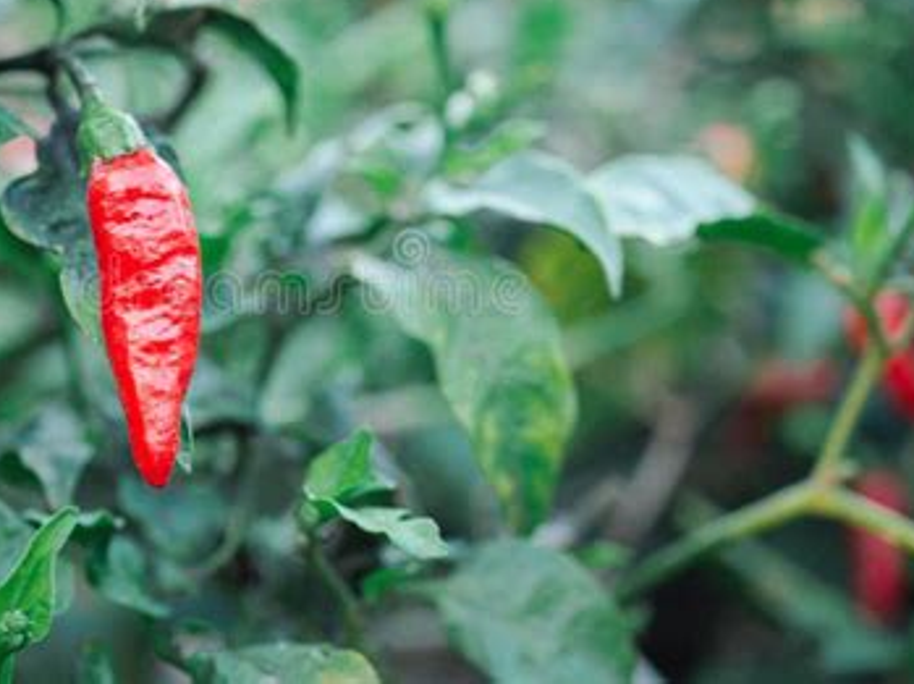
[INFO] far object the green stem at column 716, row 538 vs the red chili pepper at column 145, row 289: The green stem.
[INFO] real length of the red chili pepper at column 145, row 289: 0.04 m.
